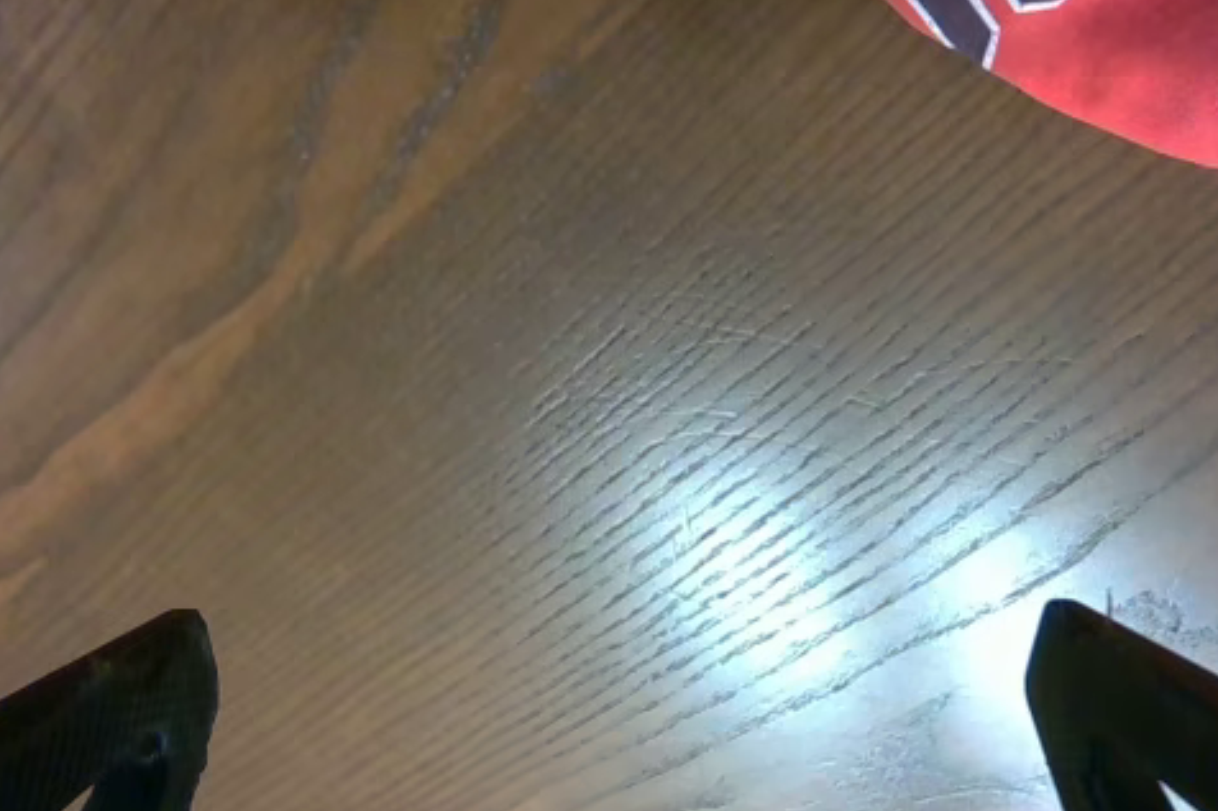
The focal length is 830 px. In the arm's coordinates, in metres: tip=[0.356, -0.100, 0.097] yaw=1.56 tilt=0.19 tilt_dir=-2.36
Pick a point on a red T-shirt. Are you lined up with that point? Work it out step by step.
Red T-shirt: at (1119, 11)
Spot straight below the gripper: (678, 382)
Gap right in the image ~ 0.081 m
Gap up in the image ~ 0.081 m
Image right, in the arm's axes = (cos(yaw), sin(yaw)) = (cos(1.56), sin(1.56)) = (0.011, 1.000)
Image up, in the arm's axes = (-sin(yaw), cos(yaw)) = (-1.000, 0.011)
Move = gap right * image right + gap up * image up = 0.081 * (0.011, 1.000) + 0.081 * (-1.000, 0.011) = (-0.080, 0.082) m
New position = tip + move = (0.356, -0.100) + (-0.080, 0.082) = (0.276, -0.018) m
Length of the move = sqrt((-0.080)**2 + 0.082**2) = 0.115 m
Lined up (within 0.02 m)? 0.115 >= 0.02, so no
